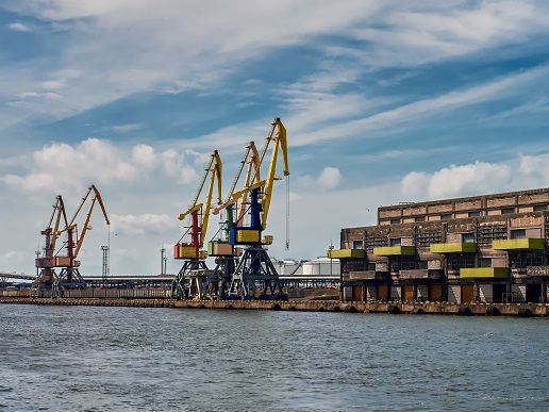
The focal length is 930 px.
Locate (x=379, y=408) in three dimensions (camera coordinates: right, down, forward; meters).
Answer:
(4.03, 7.77, 35.54)

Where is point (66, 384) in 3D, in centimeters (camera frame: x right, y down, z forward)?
(-960, 827, 4368)

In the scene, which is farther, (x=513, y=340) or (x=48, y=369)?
(x=513, y=340)

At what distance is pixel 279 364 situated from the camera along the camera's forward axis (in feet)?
175

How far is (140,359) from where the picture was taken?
188ft

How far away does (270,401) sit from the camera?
37.8 meters

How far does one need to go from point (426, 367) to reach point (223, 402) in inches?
636

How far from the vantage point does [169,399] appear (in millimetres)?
38592

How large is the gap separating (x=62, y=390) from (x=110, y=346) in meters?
27.1

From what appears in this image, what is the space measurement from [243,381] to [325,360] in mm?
11572

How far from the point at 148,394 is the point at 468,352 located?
87.2 feet

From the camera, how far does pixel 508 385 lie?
137ft

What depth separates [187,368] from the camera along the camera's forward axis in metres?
51.1

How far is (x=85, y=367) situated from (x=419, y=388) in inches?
779

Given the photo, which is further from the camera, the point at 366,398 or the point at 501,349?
the point at 501,349

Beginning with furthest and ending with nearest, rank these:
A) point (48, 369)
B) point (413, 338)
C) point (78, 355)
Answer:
point (413, 338) → point (78, 355) → point (48, 369)

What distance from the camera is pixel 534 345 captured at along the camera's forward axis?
65122 mm

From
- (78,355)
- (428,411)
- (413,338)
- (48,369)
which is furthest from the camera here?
(413,338)

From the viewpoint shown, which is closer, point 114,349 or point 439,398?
point 439,398

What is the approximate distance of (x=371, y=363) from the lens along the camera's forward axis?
53141mm

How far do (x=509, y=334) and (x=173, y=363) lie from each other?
35.1 metres

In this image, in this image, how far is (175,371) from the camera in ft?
164

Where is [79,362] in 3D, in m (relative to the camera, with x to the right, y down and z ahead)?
(-11.36, 9.13, 55.01)
